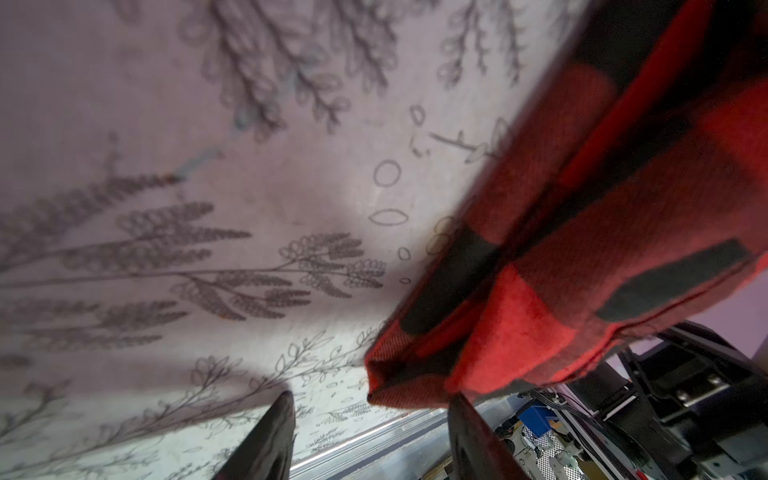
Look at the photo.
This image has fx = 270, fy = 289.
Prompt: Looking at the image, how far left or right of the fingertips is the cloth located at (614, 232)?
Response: right 0.051 m

